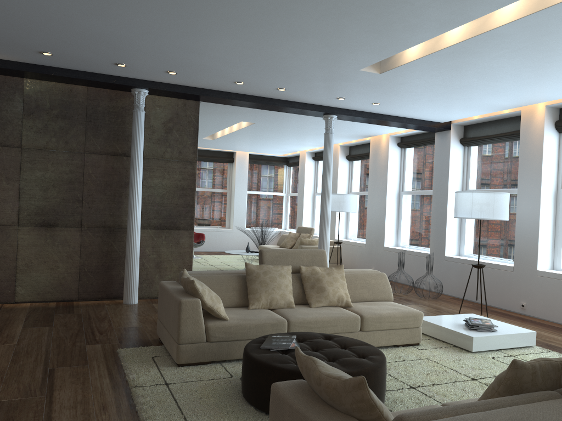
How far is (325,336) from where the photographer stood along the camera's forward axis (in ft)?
13.1

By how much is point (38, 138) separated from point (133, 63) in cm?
175

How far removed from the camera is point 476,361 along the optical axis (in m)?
4.61

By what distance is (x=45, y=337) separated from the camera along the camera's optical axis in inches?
190

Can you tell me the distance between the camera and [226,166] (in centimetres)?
1479

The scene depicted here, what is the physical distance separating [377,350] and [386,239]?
22.1 ft

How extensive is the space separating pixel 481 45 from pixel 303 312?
303cm

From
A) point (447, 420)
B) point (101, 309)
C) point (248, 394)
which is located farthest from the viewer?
point (101, 309)

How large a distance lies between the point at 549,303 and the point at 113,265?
6.03 meters

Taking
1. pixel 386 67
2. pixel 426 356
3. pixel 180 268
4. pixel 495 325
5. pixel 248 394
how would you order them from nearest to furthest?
pixel 248 394 → pixel 426 356 → pixel 495 325 → pixel 386 67 → pixel 180 268

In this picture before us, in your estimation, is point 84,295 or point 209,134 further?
point 209,134

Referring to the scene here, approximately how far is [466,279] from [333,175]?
4.95 metres

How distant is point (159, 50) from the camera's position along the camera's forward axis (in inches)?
202

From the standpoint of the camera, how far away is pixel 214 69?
5.80m

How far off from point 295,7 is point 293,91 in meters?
2.78

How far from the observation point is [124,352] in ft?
14.4

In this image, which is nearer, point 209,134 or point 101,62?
point 101,62

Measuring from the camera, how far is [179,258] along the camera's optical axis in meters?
7.10

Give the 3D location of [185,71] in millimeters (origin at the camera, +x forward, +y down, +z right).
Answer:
(5926, -1694, -1166)

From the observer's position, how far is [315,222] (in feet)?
45.1

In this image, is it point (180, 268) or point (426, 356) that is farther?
point (180, 268)

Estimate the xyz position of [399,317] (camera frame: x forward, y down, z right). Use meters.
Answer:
(4.93, 1.08, 1.20)

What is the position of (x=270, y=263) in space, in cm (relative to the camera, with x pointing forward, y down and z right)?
(512, 56, -11)
